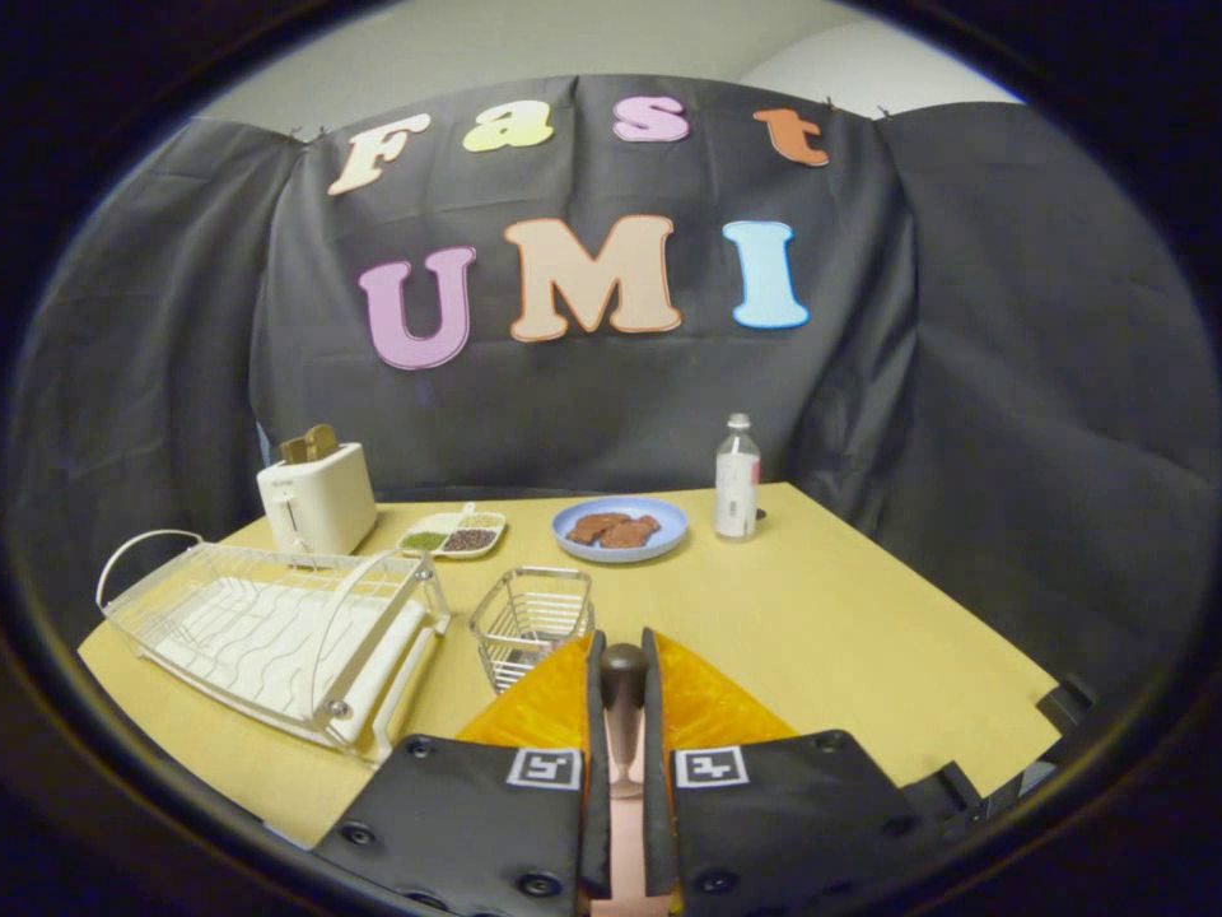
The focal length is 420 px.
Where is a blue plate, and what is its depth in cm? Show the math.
Pixel: (615, 504)
Endpoints: (553, 530), (685, 530)
Size in the image = 685 - 553 = 132 px
Physical size: about 20.9 cm
Depth = focal length * physical size / size in the image = 420 * 20.9 / 132 = 66.5 cm
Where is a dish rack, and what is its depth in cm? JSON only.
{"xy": [293, 632], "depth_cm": 32.3}
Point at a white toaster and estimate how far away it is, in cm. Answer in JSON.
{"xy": [316, 492], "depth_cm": 48.4}
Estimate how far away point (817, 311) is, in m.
0.816
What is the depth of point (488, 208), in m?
0.735
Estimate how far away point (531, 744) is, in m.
0.073
